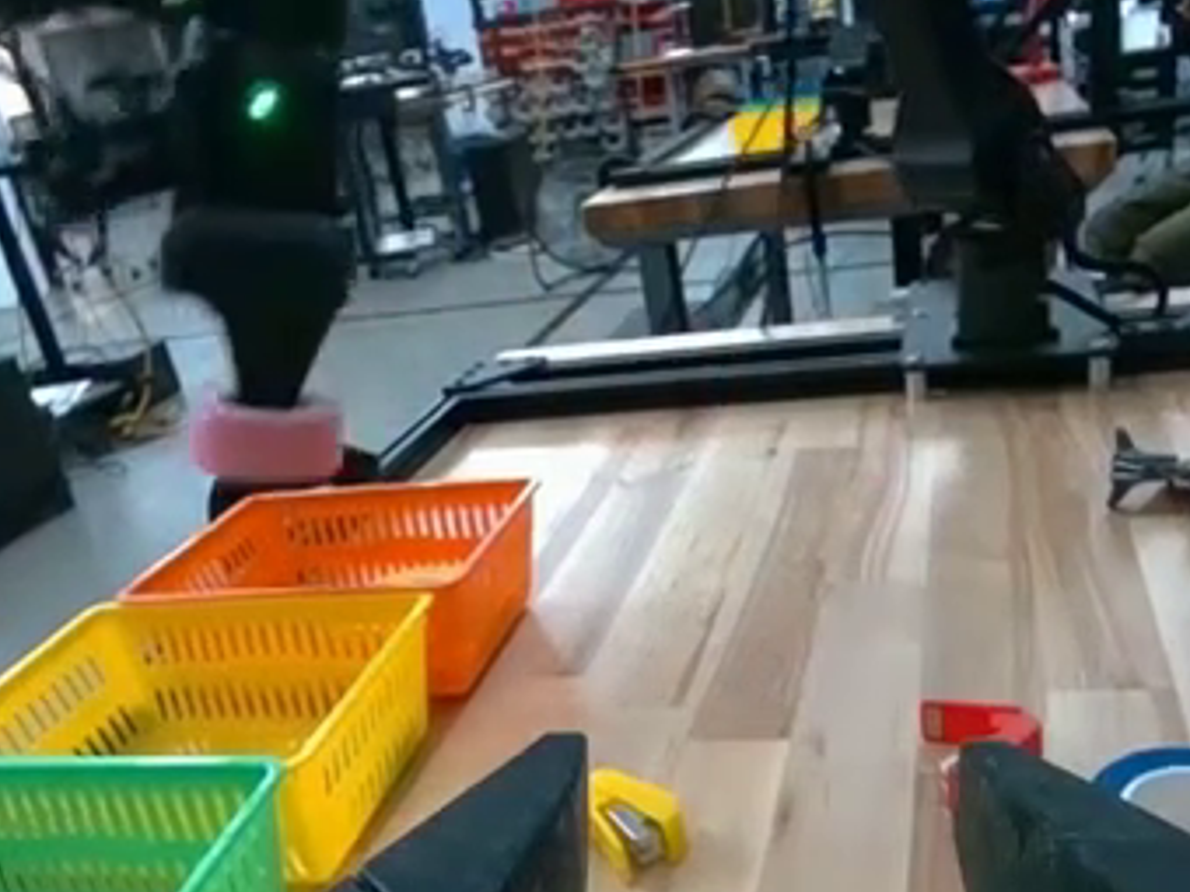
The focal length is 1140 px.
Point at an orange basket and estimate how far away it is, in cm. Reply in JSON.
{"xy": [390, 536], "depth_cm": 54.1}
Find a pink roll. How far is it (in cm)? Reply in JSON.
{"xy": [257, 446], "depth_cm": 48.5}
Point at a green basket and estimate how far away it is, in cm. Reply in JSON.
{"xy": [1, 883], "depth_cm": 37.1}
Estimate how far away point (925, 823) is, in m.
0.355
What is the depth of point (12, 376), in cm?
335.7
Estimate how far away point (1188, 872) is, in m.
0.076
